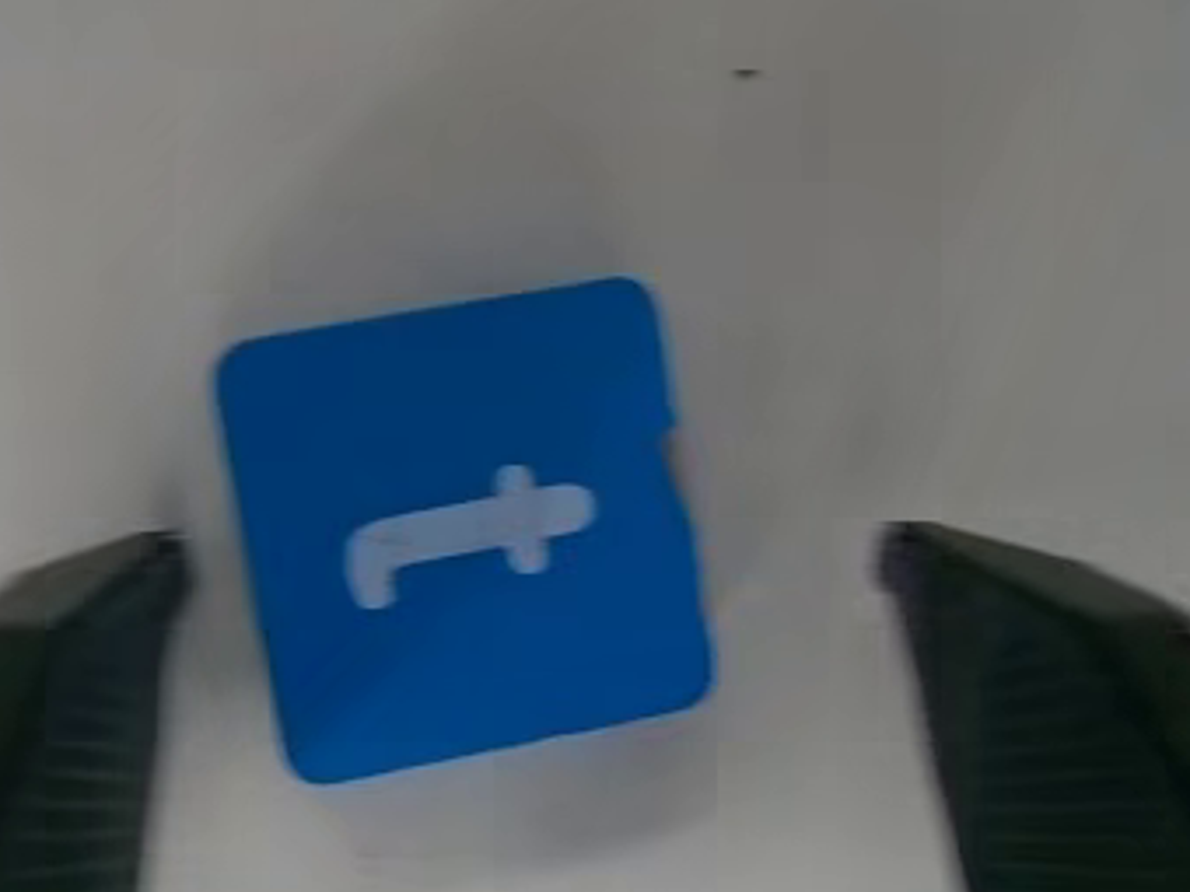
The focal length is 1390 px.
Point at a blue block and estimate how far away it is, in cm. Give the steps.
Position in the image: (460, 494)
Opposite edges: (428, 308), (507, 741)
Size in pixels = √((507 - 428)² + (741 - 308)²) = 440 px
Actual size ≈ 3.0 cm
Distance = focal length · actual size / size in pixels = 1390 · 3.0 / 440 = 9.5 cm
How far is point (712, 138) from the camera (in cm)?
11.1
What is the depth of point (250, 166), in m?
0.108
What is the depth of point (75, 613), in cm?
8.4
